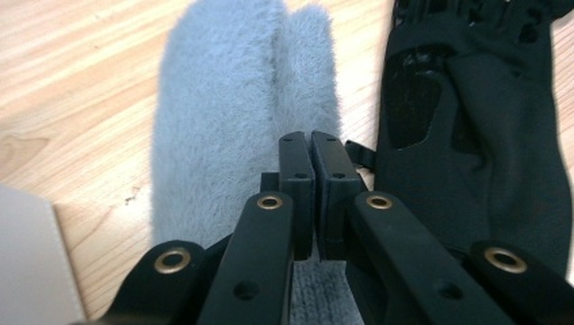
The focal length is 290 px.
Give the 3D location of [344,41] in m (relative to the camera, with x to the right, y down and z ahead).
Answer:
(0.039, -0.082, 0.198)

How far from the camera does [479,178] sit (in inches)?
5.48

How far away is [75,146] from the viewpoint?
170 millimetres

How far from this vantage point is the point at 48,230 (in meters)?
0.14

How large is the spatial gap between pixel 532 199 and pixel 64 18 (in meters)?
0.32

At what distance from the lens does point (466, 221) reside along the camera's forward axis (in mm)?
128

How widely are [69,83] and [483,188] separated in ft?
0.81

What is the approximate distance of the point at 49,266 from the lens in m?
0.13

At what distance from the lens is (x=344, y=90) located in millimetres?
181

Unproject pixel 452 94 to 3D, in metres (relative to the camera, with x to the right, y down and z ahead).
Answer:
(0.088, -0.037, 0.155)

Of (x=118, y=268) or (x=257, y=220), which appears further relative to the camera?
(x=118, y=268)

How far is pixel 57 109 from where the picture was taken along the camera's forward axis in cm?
18.2

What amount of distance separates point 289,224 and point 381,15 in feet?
0.64

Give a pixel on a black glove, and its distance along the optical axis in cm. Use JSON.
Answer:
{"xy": [474, 136], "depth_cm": 14.8}

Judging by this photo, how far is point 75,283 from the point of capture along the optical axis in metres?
0.14

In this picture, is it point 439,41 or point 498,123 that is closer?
point 498,123

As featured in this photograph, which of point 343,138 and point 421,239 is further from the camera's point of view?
point 343,138

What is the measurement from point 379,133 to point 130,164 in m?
0.14
